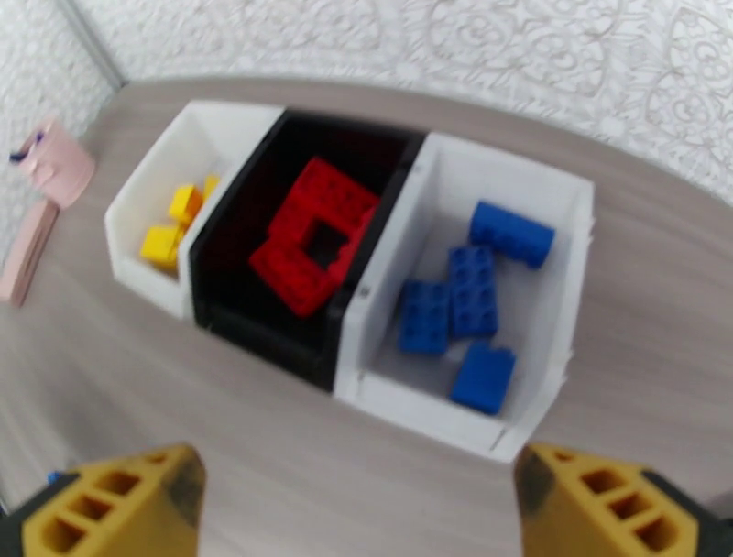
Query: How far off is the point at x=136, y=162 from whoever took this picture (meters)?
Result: 0.421 m.
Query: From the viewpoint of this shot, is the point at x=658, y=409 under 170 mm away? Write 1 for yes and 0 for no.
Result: 0
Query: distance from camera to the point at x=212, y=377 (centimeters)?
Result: 28.4 cm.
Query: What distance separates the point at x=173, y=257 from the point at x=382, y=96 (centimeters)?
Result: 27.5 cm.
